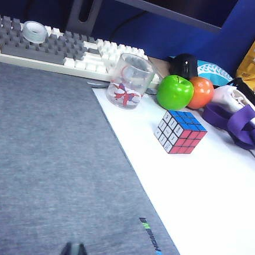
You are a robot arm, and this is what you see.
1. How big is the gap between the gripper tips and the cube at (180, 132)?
Looks like 392 mm.
